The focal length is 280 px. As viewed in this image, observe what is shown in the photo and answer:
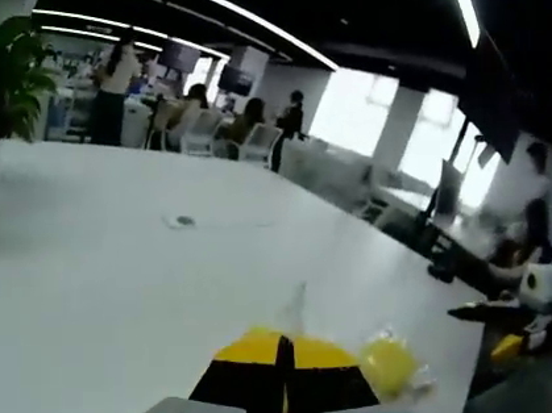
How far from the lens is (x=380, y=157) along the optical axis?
176.06 inches

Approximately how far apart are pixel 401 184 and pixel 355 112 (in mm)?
1724

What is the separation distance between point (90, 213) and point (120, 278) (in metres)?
0.187

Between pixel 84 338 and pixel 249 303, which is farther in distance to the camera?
pixel 249 303

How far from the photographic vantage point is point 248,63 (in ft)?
17.525

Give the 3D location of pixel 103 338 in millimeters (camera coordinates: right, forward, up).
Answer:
(-186, 233, -142)

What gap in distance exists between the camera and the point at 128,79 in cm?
217.5

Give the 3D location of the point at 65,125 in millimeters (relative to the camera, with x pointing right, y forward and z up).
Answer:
(-2216, 2212, 829)

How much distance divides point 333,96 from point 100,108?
4187 mm

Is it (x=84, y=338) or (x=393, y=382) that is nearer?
(x=84, y=338)

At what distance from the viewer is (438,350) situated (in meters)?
0.385

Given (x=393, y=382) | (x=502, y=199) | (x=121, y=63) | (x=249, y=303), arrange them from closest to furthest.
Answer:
(x=393, y=382) → (x=249, y=303) → (x=121, y=63) → (x=502, y=199)

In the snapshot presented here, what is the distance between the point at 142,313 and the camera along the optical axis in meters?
0.293

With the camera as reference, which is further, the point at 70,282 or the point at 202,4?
the point at 202,4

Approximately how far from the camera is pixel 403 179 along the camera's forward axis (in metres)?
4.047

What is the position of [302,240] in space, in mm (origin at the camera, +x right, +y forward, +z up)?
(63, 670, -81)

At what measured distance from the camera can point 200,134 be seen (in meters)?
2.770

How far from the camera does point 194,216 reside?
23.27 inches

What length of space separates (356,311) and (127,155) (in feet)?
2.602

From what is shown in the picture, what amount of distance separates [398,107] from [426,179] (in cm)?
135.6

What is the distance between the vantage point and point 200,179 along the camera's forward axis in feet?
2.745

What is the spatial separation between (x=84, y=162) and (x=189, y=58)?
289.1 centimetres

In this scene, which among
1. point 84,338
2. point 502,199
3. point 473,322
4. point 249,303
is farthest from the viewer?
point 502,199
